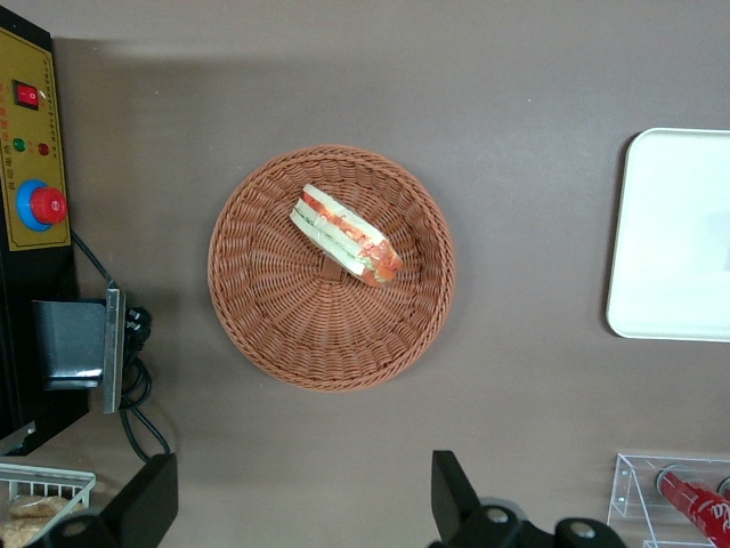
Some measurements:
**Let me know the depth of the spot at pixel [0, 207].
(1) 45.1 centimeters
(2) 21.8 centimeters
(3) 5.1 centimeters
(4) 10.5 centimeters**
1

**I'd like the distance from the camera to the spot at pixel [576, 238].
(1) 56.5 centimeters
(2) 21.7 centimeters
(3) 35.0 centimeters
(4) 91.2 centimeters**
1

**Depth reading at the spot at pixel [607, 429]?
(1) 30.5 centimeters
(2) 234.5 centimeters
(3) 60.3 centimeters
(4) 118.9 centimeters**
3

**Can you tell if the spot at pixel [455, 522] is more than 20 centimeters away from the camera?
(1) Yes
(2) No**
2

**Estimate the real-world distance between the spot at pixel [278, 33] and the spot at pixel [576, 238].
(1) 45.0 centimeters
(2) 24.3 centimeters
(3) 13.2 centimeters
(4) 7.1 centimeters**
1

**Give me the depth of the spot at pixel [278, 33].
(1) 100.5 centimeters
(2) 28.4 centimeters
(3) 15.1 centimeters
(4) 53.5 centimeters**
4

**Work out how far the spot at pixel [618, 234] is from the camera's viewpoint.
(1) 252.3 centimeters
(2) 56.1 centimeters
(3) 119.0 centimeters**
2

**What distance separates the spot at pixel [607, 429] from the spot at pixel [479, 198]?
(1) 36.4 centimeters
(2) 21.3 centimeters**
1

